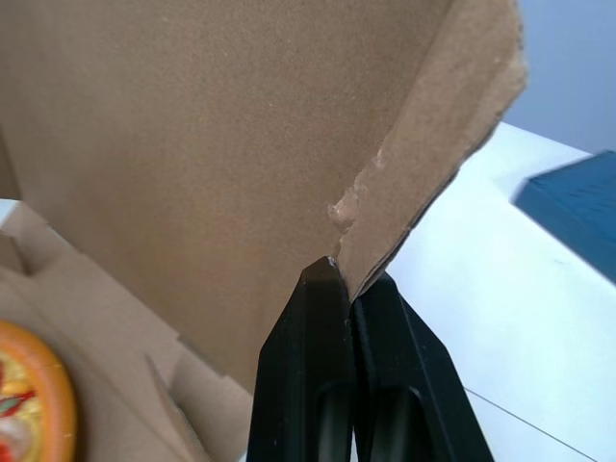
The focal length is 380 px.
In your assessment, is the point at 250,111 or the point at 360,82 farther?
the point at 250,111

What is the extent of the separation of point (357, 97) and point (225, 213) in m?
0.070

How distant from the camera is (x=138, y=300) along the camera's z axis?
245 millimetres

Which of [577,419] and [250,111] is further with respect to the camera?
[577,419]

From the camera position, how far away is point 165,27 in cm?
12.2

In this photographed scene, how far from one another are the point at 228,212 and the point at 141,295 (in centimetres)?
13.3

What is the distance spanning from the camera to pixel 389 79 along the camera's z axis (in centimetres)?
8.3

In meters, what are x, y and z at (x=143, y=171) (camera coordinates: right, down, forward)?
(-0.072, -0.026, 0.162)

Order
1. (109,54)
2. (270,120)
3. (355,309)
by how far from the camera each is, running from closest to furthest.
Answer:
(355,309) → (270,120) → (109,54)

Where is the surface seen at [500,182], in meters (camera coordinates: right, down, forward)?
(0.212, -0.056, 0.415)

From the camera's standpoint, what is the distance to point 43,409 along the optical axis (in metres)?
0.195

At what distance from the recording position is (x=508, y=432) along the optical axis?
0.758 feet

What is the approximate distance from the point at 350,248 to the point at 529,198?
0.364 metres

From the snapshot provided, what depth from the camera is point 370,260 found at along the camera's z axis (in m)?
0.071

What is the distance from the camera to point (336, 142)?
0.324ft

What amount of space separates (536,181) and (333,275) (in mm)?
370

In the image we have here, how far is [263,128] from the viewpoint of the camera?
0.371 feet

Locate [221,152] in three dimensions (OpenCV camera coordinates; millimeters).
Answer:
(-30, -27, 128)

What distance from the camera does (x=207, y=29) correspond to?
0.362 feet

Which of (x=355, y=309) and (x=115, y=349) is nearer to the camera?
(x=355, y=309)

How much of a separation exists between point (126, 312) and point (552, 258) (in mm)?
358

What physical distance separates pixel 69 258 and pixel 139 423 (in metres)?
0.128

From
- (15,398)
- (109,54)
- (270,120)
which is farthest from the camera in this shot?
(15,398)
